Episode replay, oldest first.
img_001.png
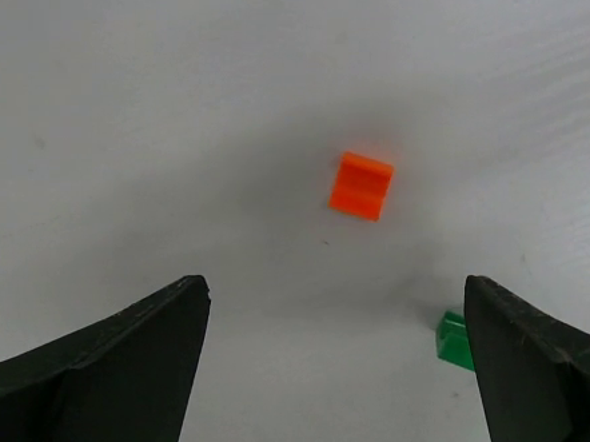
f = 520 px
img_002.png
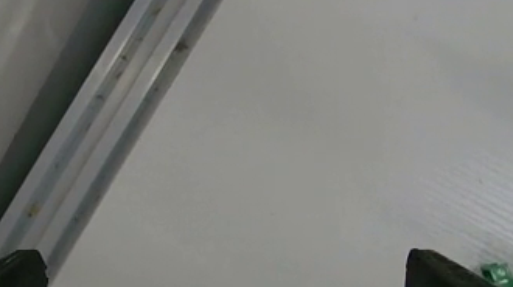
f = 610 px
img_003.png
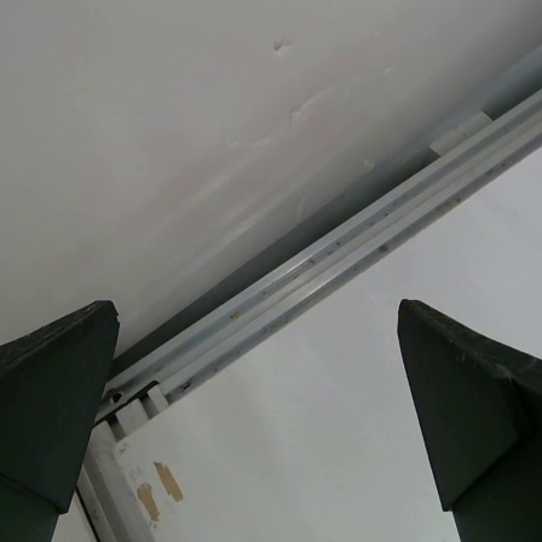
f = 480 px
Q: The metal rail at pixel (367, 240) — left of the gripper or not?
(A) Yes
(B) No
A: (B)
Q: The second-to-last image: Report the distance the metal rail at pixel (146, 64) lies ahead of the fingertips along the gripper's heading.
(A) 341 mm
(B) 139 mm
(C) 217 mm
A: (C)
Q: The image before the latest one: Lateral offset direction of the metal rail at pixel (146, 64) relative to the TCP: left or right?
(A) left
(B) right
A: (A)
